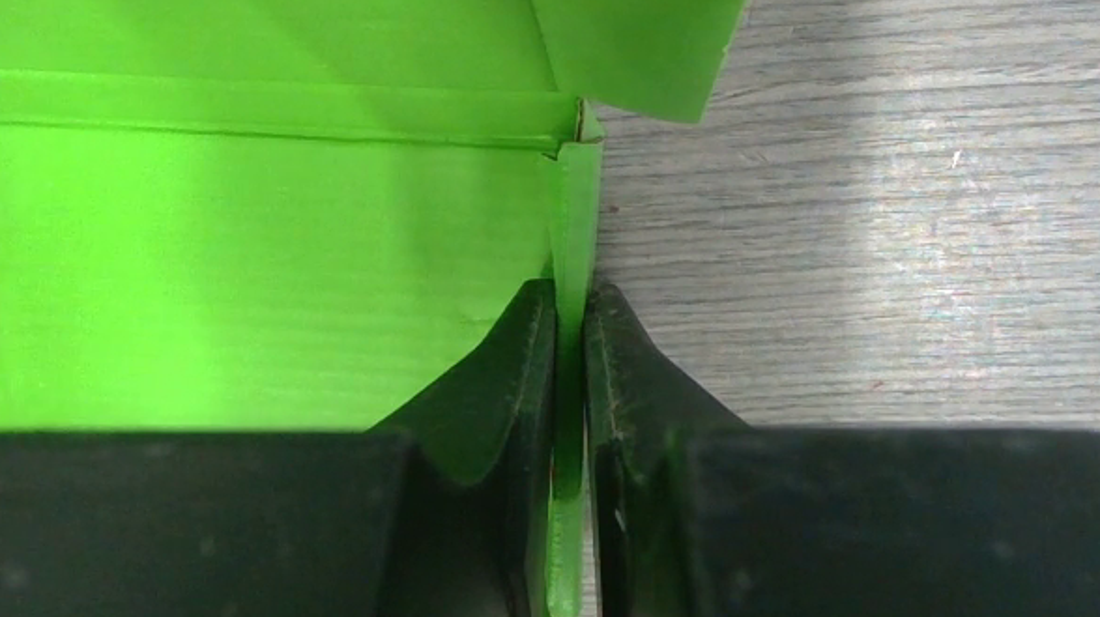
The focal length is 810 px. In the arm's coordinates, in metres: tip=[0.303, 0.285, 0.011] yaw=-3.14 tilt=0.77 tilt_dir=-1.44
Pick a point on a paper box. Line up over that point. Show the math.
Paper box: pixel (139, 25)
Spot straight below the gripper: (567, 301)
Offset right in the picture ≈ -0.056 m
Offset up in the picture ≈ 0.047 m
Picture right, in the arm's axes = (cos(yaw), sin(yaw)) = (cos(-3.14), sin(-3.14)) = (-1.000, -0.002)
Picture up, in the arm's axes = (-sin(yaw), cos(yaw)) = (0.002, -1.000)
Move = offset right × picture right + offset up × picture up = -0.056 × (-1.000, -0.002) + 0.047 × (0.002, -1.000) = (0.056, -0.047) m
Target = tip + move = (0.303, 0.285) + (0.056, -0.047) = (0.359, 0.238) m
Length of the move = √(0.056² + (-0.047)²) = 0.073 m
Lined up to begin with (within 0.02 m)? 0.073 ≥ 0.02, so no
